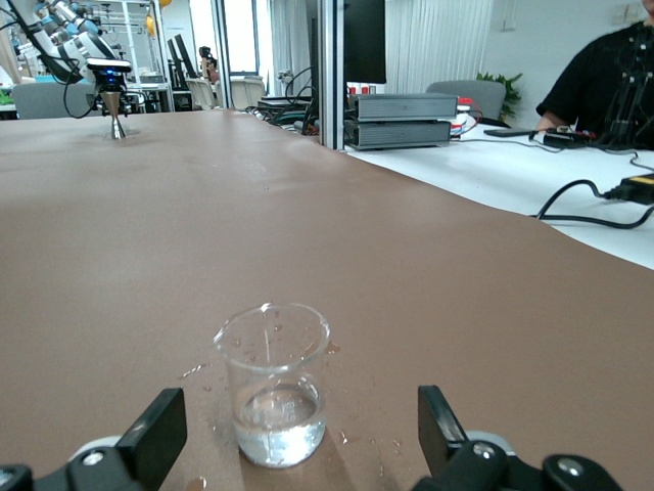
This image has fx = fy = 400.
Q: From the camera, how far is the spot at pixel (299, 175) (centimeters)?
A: 67.8 cm
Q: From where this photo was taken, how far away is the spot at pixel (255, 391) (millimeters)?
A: 185 mm
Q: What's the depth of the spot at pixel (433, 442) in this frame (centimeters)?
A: 12.7 cm
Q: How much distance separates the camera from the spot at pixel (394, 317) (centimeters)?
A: 29.3 cm
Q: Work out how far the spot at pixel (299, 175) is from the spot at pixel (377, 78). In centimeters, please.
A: 63.0 cm
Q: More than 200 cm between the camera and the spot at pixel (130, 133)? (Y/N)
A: N
